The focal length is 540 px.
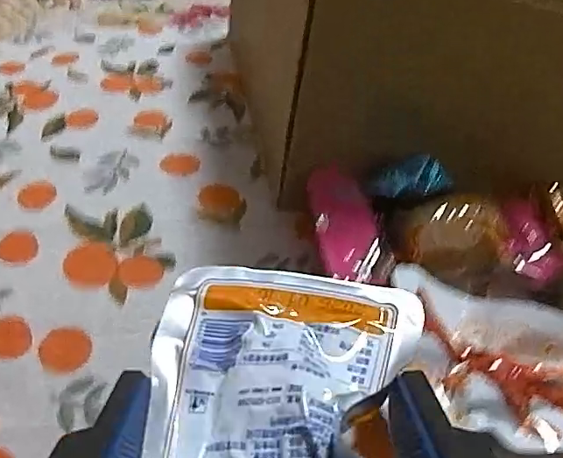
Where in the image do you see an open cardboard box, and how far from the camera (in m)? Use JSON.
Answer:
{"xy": [483, 84], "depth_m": 0.225}

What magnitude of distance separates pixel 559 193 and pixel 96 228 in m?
0.218

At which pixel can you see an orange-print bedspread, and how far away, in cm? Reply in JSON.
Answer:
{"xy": [72, 207], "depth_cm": 24.6}

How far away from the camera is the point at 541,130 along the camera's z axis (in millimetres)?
251

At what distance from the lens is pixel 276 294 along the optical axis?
0.132 m

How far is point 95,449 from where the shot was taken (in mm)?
83

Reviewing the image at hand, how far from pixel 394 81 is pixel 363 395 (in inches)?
5.83

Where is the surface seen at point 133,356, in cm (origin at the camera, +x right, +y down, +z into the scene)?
(-5.5, 4.7, 19.0)

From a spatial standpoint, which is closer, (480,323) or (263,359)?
(263,359)

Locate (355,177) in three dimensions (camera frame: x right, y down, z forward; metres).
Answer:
(0.034, -0.024, 0.248)

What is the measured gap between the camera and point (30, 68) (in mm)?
347

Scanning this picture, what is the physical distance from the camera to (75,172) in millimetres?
265

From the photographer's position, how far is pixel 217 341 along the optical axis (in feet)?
0.414

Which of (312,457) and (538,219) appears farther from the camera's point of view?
(538,219)

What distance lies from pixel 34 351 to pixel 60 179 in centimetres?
10.6

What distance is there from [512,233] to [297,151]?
107mm

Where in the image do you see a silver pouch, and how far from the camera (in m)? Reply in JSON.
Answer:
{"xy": [273, 408], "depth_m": 0.110}

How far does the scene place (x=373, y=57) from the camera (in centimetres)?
20.9

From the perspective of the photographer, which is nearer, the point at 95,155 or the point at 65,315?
the point at 65,315

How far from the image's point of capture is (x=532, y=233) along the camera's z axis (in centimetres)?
23.3
